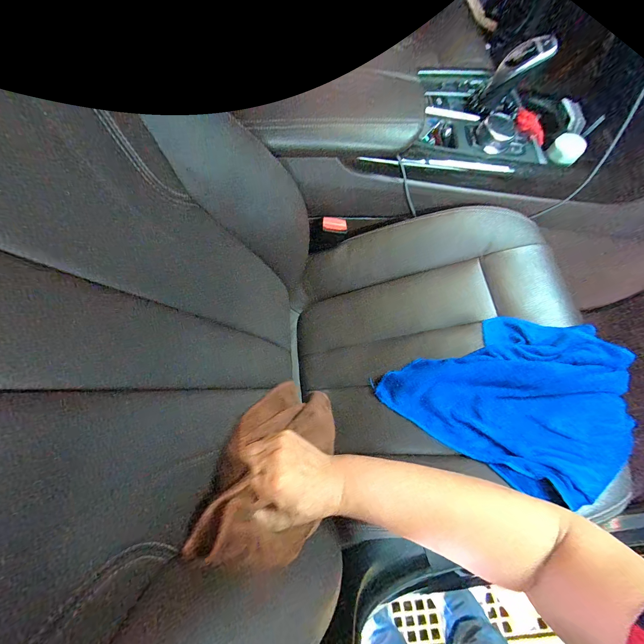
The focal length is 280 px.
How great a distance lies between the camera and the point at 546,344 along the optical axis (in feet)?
1.439

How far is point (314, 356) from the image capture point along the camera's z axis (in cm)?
55.0

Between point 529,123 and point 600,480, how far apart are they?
1.927 ft

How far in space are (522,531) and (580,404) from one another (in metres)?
0.247

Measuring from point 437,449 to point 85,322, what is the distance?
476mm

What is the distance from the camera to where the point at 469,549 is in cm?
26.8

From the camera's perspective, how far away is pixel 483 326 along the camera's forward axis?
48.2 centimetres

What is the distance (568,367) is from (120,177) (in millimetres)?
578

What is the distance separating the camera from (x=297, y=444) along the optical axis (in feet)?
0.977

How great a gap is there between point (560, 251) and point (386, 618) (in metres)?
1.141

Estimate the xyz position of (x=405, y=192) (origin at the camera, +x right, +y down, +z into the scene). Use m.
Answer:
(0.144, -0.225, 0.490)

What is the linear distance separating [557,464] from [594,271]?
1.514ft

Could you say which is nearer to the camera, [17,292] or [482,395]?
[17,292]

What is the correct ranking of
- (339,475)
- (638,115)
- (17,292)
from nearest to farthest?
1. (17,292)
2. (339,475)
3. (638,115)

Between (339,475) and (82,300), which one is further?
(339,475)

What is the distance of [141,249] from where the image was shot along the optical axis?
24.1cm

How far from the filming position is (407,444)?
1.534 feet

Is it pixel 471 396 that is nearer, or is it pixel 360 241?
pixel 471 396

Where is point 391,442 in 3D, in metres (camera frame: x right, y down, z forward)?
(0.117, 0.204, 0.477)

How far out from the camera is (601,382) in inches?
16.30

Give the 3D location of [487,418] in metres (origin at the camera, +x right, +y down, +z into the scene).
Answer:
(0.255, 0.148, 0.435)

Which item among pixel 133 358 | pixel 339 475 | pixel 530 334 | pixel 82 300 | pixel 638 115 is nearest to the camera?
pixel 82 300

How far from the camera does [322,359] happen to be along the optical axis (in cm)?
54.3
